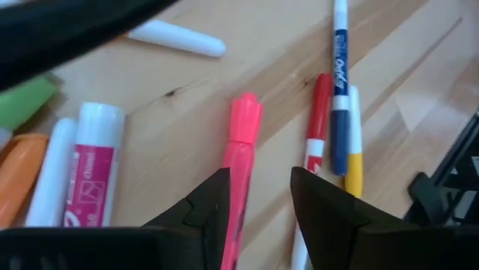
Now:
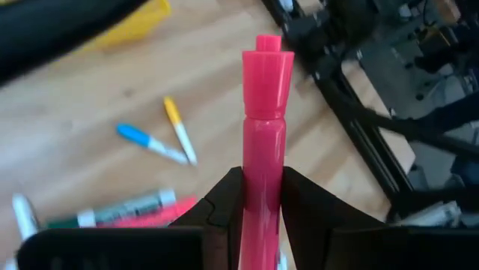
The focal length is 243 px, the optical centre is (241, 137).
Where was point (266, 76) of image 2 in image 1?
moved
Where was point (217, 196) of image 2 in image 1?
on the gripper
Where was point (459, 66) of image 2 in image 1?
out of view
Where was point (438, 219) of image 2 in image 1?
out of view
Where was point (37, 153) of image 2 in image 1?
out of view
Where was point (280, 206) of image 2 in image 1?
on the gripper
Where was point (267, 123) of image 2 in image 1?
moved
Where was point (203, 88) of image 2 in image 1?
out of view
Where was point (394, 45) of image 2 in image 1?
out of view
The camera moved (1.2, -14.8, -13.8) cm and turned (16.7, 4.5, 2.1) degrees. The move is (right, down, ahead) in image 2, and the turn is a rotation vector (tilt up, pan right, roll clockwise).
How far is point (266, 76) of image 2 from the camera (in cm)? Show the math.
Match in image 1: it moved, so can't triangulate
Estimated depth ≈ 8.5 cm
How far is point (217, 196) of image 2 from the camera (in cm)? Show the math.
Match in image 1: it moves with the camera, so can't triangulate
Estimated depth ≈ 7.5 cm
